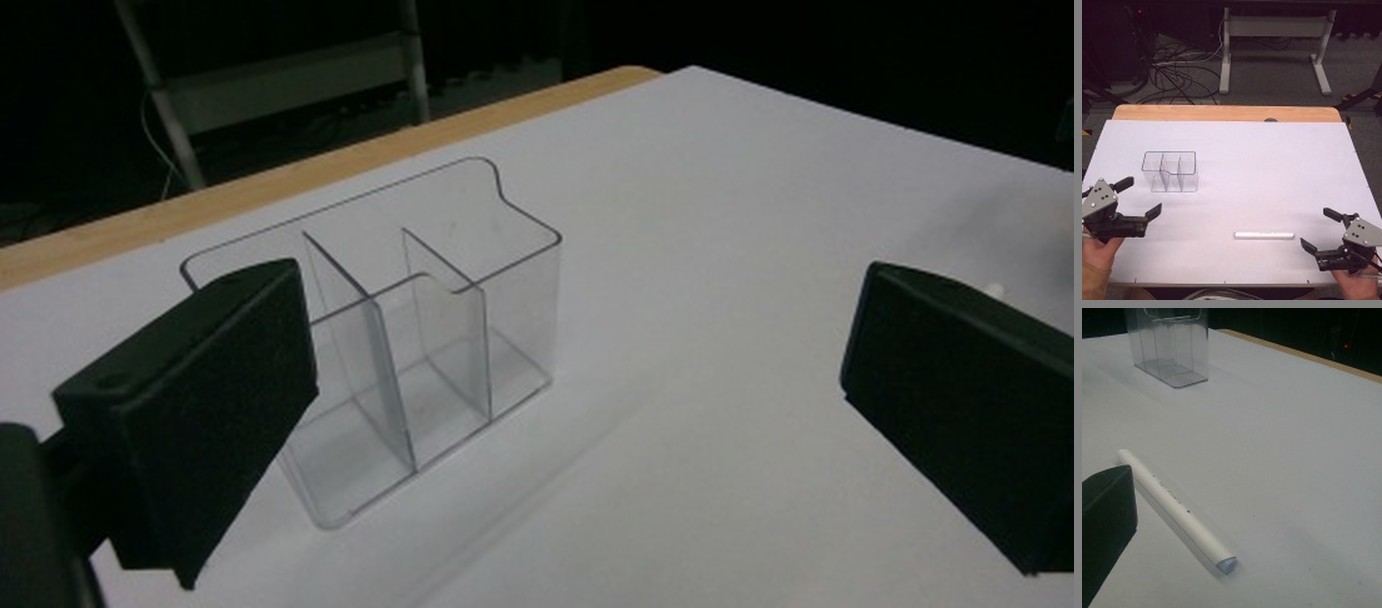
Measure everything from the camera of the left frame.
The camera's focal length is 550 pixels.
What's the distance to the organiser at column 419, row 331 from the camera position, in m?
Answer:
I'd say 0.195 meters.
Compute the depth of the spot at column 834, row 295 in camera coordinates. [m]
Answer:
The camera is 0.341 meters from the spot at column 834, row 295.
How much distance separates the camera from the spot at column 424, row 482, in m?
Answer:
It's about 0.240 meters away.
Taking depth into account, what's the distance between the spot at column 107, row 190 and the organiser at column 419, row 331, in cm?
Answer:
I'd say 184.0 centimeters.
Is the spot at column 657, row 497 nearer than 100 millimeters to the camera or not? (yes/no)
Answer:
No
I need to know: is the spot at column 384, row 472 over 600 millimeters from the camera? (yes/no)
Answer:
No
